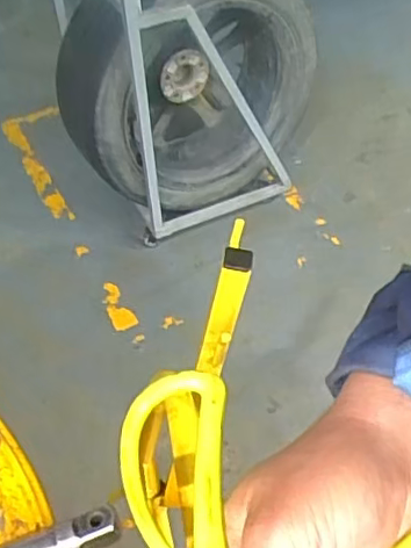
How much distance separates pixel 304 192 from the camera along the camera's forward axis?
1924 millimetres

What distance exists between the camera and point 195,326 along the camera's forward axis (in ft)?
5.447

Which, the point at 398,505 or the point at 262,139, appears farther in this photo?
the point at 262,139

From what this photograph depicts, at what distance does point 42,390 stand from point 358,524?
4.946ft

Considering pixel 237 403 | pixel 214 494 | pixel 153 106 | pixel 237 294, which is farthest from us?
pixel 153 106

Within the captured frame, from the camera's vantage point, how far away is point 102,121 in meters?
1.575

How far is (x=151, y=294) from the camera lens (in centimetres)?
185.8

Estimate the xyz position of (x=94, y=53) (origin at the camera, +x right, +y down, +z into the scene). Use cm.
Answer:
(-23.9, -47.7, 149.4)

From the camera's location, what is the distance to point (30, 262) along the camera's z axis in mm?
1809

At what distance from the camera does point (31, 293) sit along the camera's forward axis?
5.730 feet

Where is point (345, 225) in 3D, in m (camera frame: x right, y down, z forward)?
(0.389, -0.134, 1.884)

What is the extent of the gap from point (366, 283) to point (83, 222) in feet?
2.625

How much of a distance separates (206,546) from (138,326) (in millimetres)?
1446

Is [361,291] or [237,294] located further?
[361,291]

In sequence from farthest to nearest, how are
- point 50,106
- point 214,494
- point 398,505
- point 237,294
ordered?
point 50,106 → point 237,294 → point 214,494 → point 398,505

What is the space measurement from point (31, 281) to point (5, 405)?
0.322 metres

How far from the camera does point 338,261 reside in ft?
5.970

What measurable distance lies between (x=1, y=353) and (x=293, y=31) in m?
1.044

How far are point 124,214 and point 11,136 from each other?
0.593m

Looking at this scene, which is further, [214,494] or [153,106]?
[153,106]

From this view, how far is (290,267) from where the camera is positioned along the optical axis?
1.798m

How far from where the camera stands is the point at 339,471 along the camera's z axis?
231 mm

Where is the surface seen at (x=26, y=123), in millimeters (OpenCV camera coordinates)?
(-570, -479, 2208)
